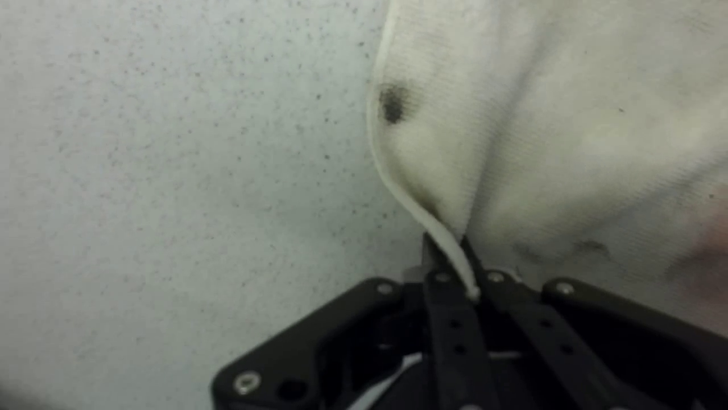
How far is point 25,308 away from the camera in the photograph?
28.7 cm

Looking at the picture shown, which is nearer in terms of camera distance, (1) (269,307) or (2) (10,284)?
(1) (269,307)

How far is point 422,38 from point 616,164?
9.5 centimetres

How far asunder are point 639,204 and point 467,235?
72mm

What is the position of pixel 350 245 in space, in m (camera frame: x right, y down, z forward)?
(-0.008, 0.020, 0.219)

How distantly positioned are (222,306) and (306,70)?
151 millimetres

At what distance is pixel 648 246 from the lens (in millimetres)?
184

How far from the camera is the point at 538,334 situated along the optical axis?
9.4 centimetres

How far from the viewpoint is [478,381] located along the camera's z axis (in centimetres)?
7.8

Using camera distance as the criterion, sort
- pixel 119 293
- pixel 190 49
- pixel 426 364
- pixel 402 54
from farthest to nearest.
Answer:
pixel 119 293
pixel 190 49
pixel 402 54
pixel 426 364

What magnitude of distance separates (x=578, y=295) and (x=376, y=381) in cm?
6.1

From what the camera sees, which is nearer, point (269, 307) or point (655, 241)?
point (655, 241)

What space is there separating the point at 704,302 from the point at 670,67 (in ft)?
0.356

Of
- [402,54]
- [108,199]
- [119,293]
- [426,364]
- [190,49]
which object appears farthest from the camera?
[119,293]

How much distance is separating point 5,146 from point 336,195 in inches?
7.54

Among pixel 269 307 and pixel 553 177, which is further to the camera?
pixel 269 307

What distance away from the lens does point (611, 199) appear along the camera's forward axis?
0.175m

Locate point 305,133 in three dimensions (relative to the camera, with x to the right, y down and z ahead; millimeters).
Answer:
(-29, -35, 199)

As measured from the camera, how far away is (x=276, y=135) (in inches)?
7.95

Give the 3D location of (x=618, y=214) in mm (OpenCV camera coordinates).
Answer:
(109, 4, 179)

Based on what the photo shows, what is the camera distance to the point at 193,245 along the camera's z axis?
9.40 inches

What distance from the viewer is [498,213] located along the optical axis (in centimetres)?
19.3

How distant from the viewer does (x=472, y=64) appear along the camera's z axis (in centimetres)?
16.4
